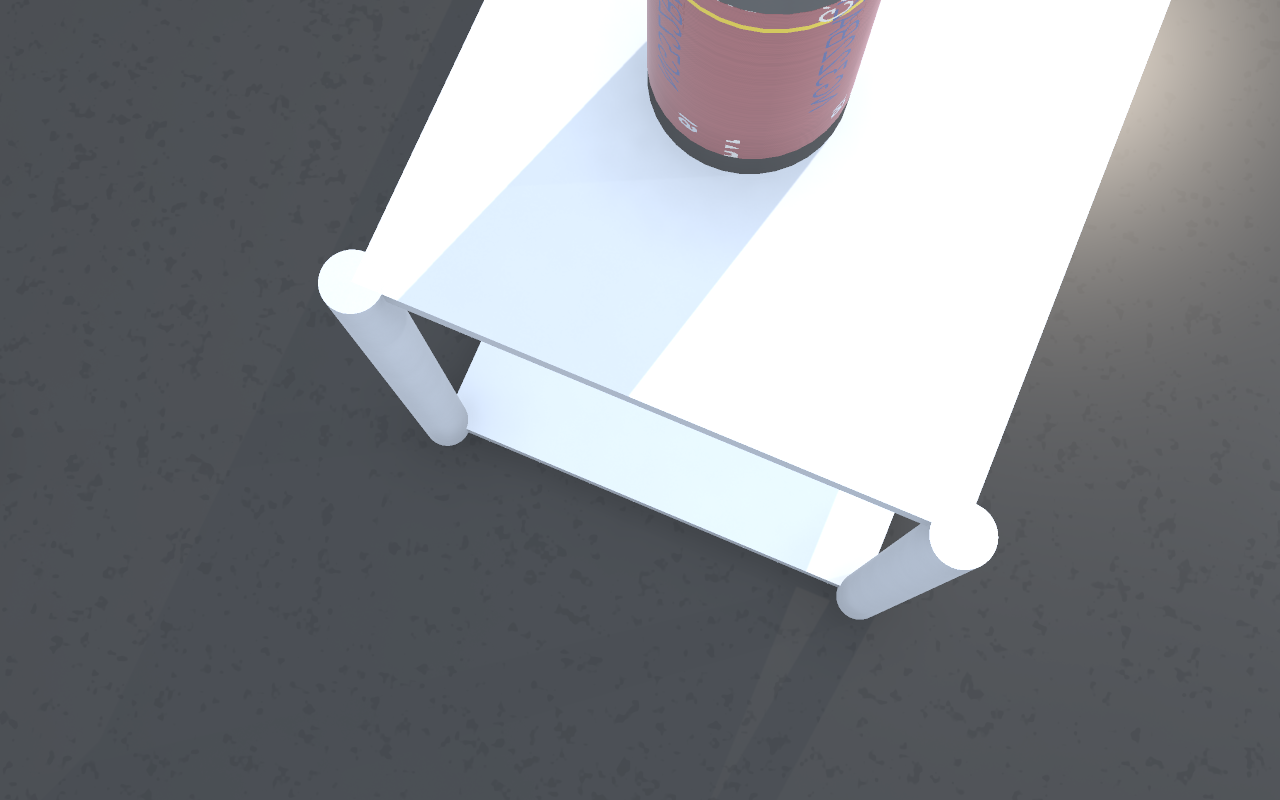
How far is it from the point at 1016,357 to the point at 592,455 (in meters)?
0.29

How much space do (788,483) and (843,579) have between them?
5.2cm

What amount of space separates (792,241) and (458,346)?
296 millimetres

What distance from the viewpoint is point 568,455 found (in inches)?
30.40

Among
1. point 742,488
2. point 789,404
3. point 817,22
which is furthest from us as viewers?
point 742,488

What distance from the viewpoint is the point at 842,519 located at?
766 millimetres

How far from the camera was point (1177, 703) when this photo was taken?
2.488 feet

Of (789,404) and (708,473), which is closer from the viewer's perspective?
(789,404)

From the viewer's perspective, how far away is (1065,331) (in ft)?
2.60

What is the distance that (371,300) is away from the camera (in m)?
0.53

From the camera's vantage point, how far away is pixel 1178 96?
0.82m

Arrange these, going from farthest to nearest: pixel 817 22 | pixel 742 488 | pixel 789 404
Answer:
pixel 742 488 → pixel 789 404 → pixel 817 22

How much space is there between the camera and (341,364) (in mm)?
791

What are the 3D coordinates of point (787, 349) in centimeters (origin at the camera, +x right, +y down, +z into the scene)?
(4.8, -1.6, 52.5)

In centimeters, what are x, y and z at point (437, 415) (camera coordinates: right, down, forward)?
(-8.8, 0.7, 71.1)

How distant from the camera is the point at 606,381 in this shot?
52.4 centimetres

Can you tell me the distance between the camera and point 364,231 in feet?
2.64

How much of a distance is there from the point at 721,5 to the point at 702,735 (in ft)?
1.40

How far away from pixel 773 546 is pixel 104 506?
0.32 metres

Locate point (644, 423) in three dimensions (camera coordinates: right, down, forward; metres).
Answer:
(0.002, 0.011, 0.775)

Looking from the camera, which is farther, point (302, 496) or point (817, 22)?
point (302, 496)

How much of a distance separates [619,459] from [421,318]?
12.1cm
